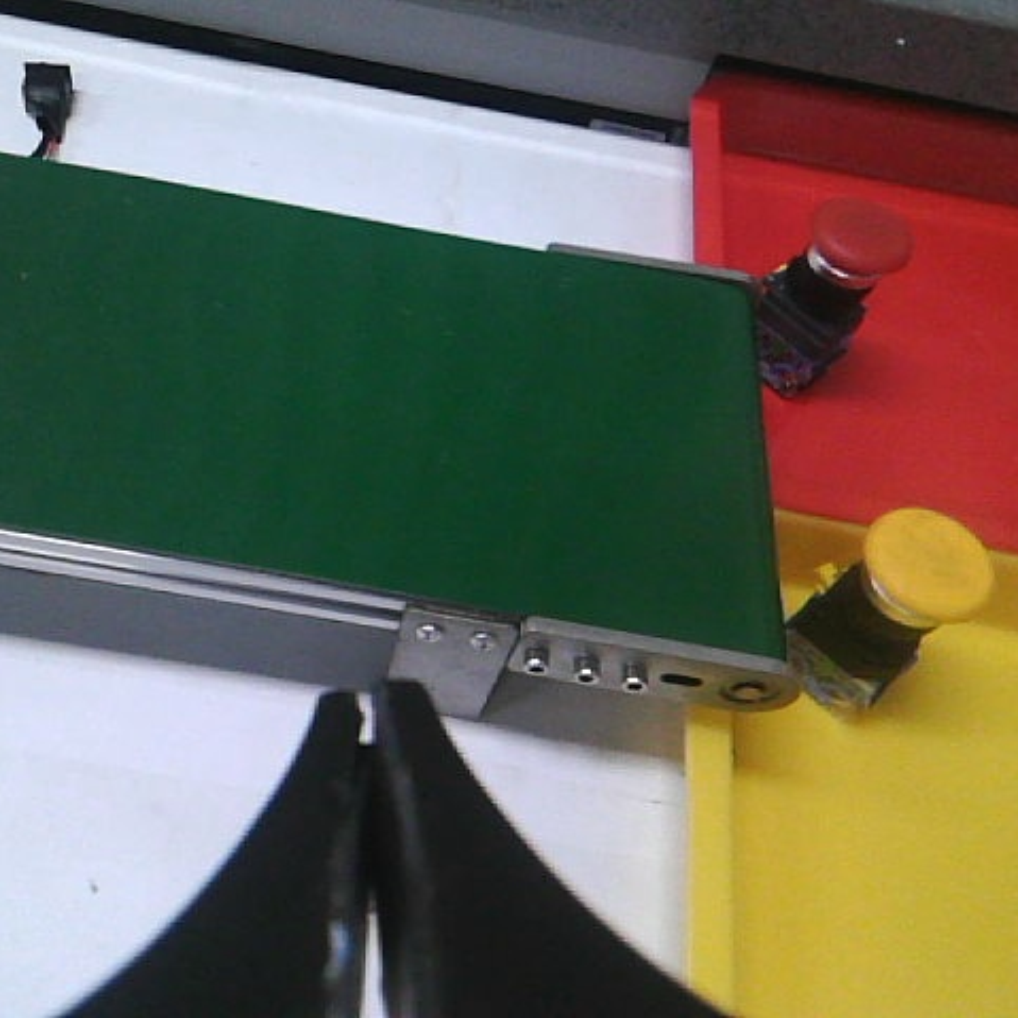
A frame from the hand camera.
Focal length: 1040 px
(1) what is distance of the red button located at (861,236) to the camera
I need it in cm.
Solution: 38.4
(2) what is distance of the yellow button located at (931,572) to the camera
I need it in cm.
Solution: 30.7
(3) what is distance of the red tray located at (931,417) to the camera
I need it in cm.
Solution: 44.1
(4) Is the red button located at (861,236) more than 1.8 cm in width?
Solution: yep
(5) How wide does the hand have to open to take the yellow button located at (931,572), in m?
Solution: 0.037
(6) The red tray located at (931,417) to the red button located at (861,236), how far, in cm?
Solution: 10.1
